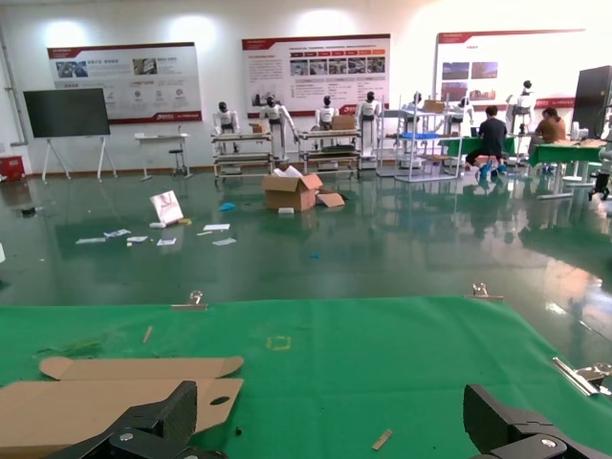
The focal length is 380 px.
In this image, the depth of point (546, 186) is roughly 590 centimeters.
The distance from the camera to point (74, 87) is 681 centimeters.
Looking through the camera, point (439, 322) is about 68 centimeters away.
